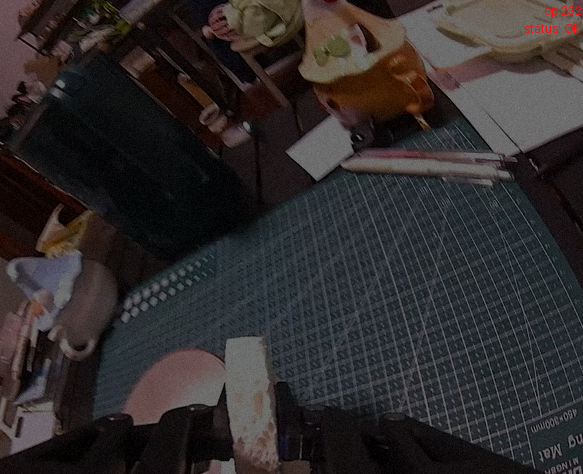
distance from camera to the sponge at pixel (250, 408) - 9.1cm.
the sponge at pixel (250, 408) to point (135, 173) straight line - 29.7cm.
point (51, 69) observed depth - 164.9cm.
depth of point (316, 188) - 33.6cm.
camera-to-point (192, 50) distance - 180.6cm.
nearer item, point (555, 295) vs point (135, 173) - Point (555, 295).
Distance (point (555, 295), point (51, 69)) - 236.2cm.
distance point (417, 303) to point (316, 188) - 15.5cm.
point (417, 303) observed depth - 21.7cm.
